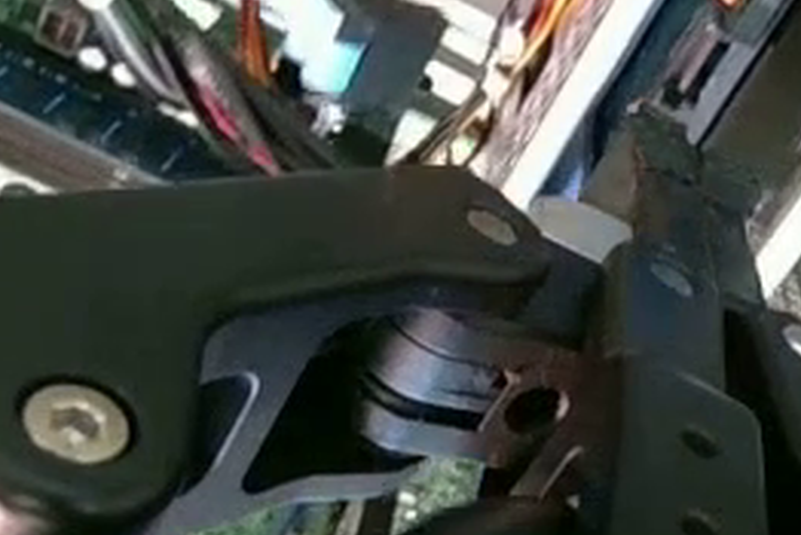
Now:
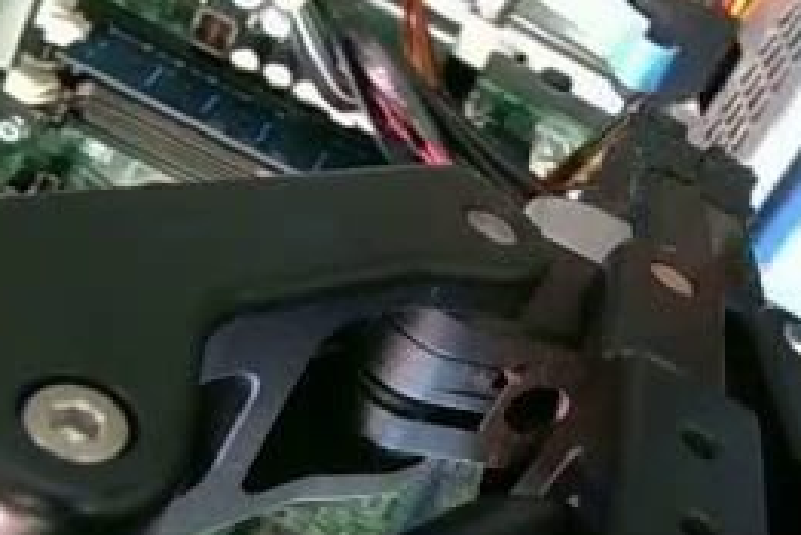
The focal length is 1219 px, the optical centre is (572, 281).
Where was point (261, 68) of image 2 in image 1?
[109, 67]
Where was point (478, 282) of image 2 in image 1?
on the gripper
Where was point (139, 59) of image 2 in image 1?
out of view
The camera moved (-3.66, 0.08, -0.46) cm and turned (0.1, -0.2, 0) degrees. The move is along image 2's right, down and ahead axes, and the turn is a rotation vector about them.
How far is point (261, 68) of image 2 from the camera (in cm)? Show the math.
In image 1: (109, 67)
Lens distortion: small
Corrected for the turn = (109, 67) rotated by (-0.1, 0.2, 0) degrees = (114, 69)
Parallax in x = 114 - 261 = -147 px
Pixels from centre = 114 - 572 = -458 px
Depth = (focal length * move right - pixels from centre * move ahead) / parallax = (1219 * (-3.66) - (-458) * (-0.46)) / (-147) = (-4461.54 - 210.68) / (-147) = -4672.22 / (-147) = 31.8 cm
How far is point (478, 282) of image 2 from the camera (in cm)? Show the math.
In image 1: it moves with the camera, so can't triangulate
Depth ≈ 10.7 cm
